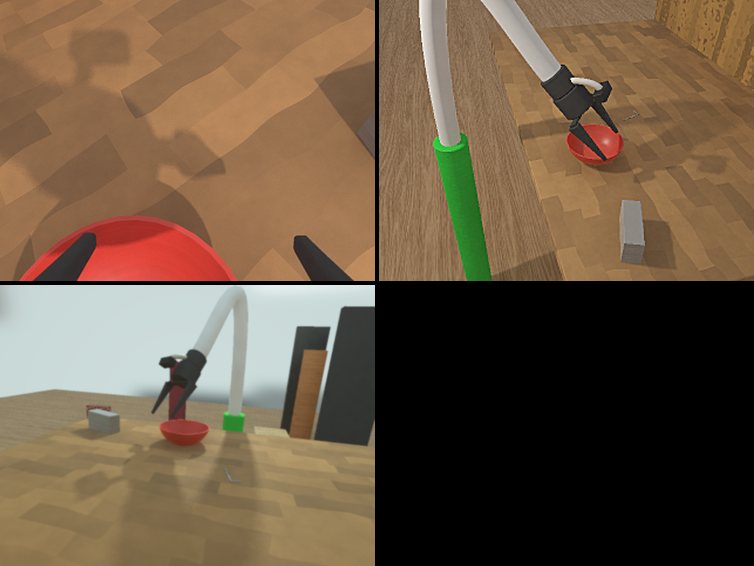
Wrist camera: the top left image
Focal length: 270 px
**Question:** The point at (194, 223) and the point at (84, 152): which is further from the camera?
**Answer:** the point at (84, 152)

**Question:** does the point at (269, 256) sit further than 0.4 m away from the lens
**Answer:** no

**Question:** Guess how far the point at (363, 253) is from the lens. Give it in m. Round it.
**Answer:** 0.19 m

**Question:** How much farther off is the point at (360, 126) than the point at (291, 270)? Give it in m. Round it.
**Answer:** 0.05 m

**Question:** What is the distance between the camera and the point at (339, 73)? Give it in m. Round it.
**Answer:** 0.27 m

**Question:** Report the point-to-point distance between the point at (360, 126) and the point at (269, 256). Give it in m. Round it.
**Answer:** 0.14 m

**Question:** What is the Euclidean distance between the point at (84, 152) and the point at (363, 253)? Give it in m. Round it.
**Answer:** 0.24 m

